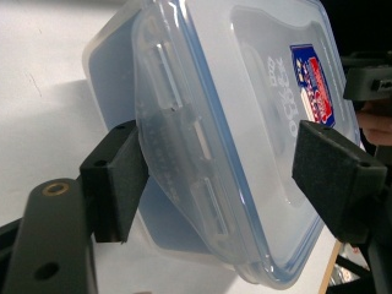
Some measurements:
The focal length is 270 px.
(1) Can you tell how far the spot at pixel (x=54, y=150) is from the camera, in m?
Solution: Depth: 0.119 m.
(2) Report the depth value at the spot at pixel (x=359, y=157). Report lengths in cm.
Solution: About 7.3 cm.
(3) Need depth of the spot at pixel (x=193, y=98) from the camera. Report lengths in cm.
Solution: Approximately 7.7 cm.
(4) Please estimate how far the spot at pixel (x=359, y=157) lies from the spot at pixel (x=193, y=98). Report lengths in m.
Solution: About 0.050 m.
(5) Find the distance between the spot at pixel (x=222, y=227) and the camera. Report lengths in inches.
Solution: That's 3.4 in.
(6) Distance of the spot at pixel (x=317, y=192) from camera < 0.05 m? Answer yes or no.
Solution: No.
